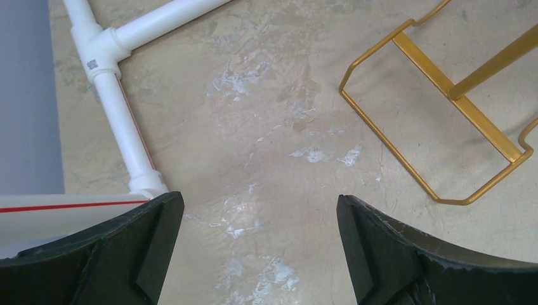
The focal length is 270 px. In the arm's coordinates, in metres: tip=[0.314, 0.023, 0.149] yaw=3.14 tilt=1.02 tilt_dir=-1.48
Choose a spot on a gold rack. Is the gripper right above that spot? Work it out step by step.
Gold rack: pixel (454, 91)
Going straight down, the gripper lands at: (282, 201)
Error right in the image ≈ 0.148 m
Error up in the image ≈ 0.088 m
Image right, in the arm's axes = (cos(yaw), sin(yaw)) = (cos(3.14), sin(3.14)) = (-1.000, 0.002)
Image up, in the arm's axes = (-sin(yaw), cos(yaw)) = (-0.002, -1.000)
Move = error right × image right + error up × image up = 0.148 × (-1.000, 0.002) + 0.088 × (-0.002, -1.000) = (-0.148, -0.088) m
Target = tip + move = (0.314, 0.023) + (-0.148, -0.088) = (0.166, -0.065) m
Length of the move = √((-0.148)² + (-0.088)²) = 0.172 m
Lined up (within 0.02 m)? 0.172 ≥ 0.02, so no
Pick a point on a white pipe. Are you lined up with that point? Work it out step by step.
White pipe: pixel (135, 28)
Going straight down, the gripper lands at: (282, 201)
Error right in the image ≈ -0.159 m
Error up in the image ≈ 0.186 m
Image right, in the arm's axes = (cos(yaw), sin(yaw)) = (cos(3.14), sin(3.14)) = (-1.000, 0.002)
Image up, in the arm's axes = (-sin(yaw), cos(yaw)) = (-0.002, -1.000)
Move = error right × image right + error up × image up = -0.159 × (-1.000, 0.002) + 0.186 × (-0.002, -1.000) = (0.159, -0.186) m
Target = tip + move = (0.314, 0.023) + (0.159, -0.186) = (0.473, -0.163) m
Length of the move = √(0.159² + (-0.186)²) = 0.245 m
Lined up (within 0.02 m)? 0.245 ≥ 0.02, so no
